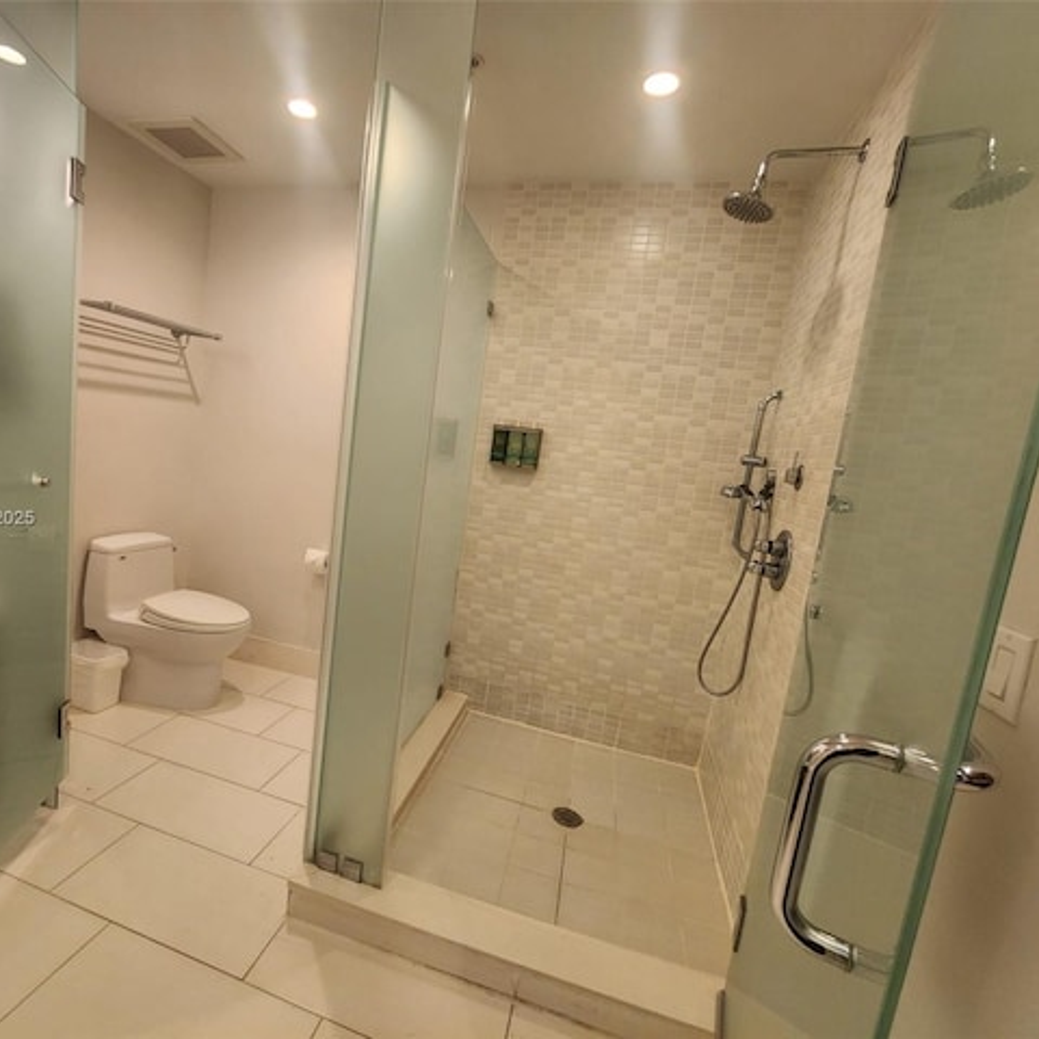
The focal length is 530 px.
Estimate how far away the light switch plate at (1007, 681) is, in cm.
66.9
